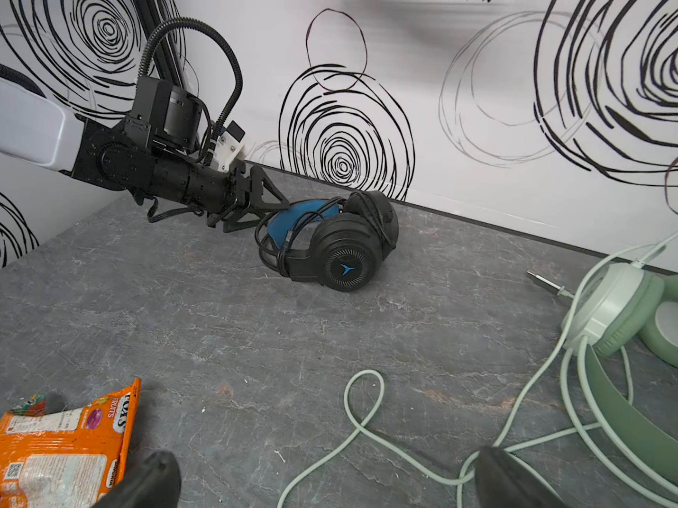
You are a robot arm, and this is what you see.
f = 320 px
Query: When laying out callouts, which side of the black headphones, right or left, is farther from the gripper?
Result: Right
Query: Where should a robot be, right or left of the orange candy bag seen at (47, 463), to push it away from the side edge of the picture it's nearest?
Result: Left
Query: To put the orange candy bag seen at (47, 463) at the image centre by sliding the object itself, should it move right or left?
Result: Right
